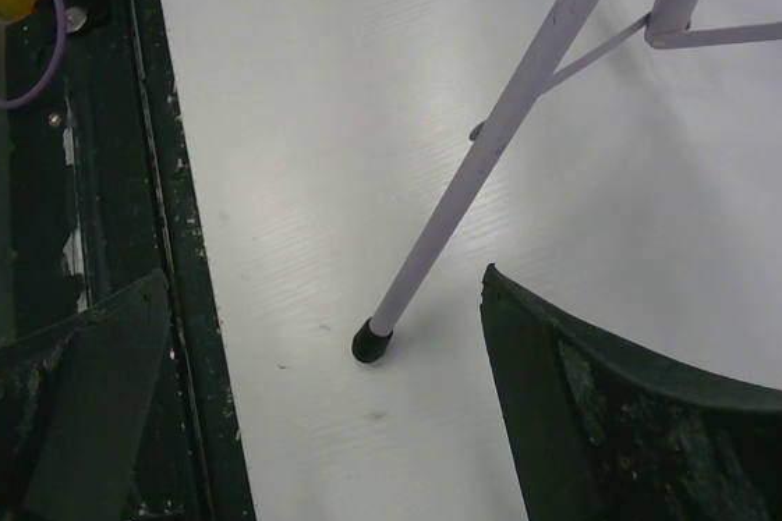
aim check on the leg at (x=551, y=36), tolerance 0.036m
1) No
2) Yes
1
I need the approach-axis distance from the fingertips to the leg at (x=551, y=36).
1) 0.18m
2) 0.10m
3) 0.64m
4) 0.34m
2
